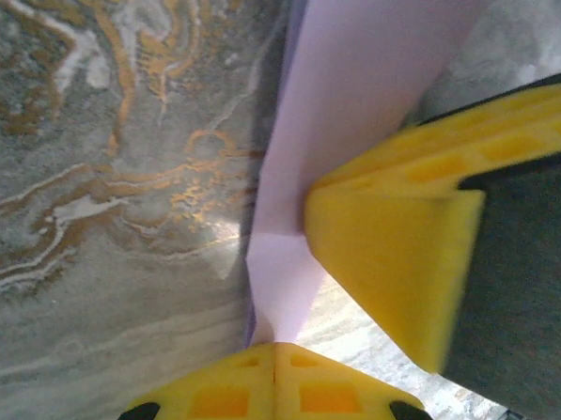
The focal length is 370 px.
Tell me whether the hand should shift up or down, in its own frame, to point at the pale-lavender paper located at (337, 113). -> Up.
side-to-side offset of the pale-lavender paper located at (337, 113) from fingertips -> Right by 1.4 cm.
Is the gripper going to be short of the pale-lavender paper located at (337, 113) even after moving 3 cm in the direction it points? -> Nope.
